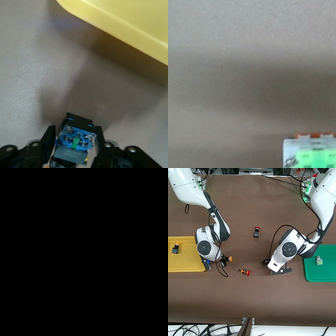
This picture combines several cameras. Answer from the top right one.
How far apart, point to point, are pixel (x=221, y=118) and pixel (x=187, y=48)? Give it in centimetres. Roughly 4.3 centimetres in a straight line.
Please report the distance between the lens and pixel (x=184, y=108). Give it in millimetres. The camera is 189 millimetres from pixel (x=184, y=108).
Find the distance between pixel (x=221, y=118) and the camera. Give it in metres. Looks like 0.187 metres.
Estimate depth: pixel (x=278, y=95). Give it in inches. Roughly 7.1 inches from the viewpoint.
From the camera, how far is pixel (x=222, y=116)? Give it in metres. 0.187 metres, roughly.
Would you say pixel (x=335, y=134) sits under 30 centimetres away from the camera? yes
